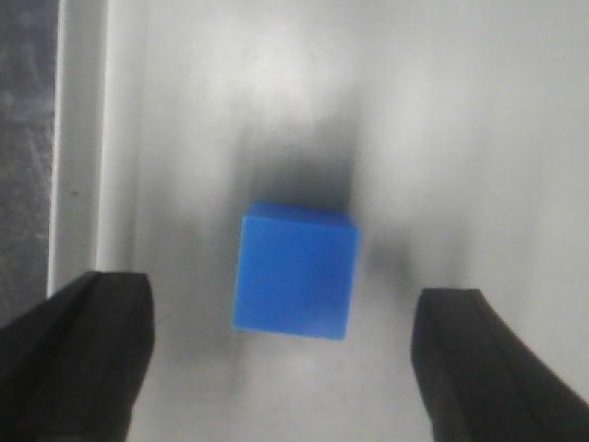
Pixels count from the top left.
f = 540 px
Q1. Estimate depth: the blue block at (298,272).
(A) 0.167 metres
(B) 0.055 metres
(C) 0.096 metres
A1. A

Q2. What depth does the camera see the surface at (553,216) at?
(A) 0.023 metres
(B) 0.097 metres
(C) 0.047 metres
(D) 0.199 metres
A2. D

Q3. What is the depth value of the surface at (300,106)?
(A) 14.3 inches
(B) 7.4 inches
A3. B

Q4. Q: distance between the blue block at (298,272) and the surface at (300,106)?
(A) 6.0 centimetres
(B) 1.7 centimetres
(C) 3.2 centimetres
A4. A

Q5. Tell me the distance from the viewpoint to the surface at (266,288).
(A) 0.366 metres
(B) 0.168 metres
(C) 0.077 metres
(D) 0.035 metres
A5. B

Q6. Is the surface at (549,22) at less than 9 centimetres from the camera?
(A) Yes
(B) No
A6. B

